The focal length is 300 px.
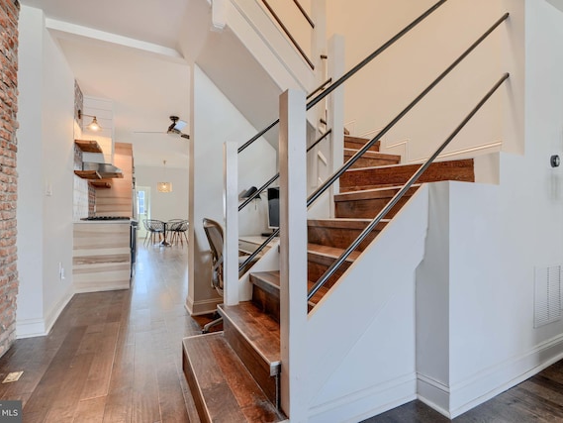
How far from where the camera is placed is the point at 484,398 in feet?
5.43

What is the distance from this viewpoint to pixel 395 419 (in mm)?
1487

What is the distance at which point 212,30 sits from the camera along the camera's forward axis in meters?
2.51

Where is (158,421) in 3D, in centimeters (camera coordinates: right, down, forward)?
(-60, 103, 143)

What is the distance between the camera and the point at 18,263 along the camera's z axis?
2.31 m

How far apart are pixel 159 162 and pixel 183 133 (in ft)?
17.8

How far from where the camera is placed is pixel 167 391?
1.67 meters

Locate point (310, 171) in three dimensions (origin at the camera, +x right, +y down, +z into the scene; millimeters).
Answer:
(252, -353, 2653)

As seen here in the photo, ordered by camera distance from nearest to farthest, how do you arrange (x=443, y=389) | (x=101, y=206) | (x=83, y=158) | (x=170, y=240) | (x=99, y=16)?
(x=443, y=389), (x=99, y=16), (x=83, y=158), (x=101, y=206), (x=170, y=240)

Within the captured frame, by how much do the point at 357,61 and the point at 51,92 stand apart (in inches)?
148

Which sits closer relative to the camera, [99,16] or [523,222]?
[523,222]

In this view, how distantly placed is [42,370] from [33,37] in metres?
2.62

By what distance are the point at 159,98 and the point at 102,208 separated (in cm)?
242

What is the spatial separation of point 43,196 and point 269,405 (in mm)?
2503

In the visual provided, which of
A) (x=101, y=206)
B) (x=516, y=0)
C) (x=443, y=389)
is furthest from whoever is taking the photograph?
(x=101, y=206)

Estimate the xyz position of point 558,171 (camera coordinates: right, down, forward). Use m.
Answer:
(1.93, -0.28, 2.15)

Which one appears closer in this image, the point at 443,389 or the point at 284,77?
the point at 443,389

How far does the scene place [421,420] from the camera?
148 centimetres

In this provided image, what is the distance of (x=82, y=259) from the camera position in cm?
363

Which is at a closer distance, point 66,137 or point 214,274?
point 214,274

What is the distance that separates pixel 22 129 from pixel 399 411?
130 inches

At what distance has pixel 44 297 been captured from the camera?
245 centimetres

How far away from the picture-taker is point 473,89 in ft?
9.59
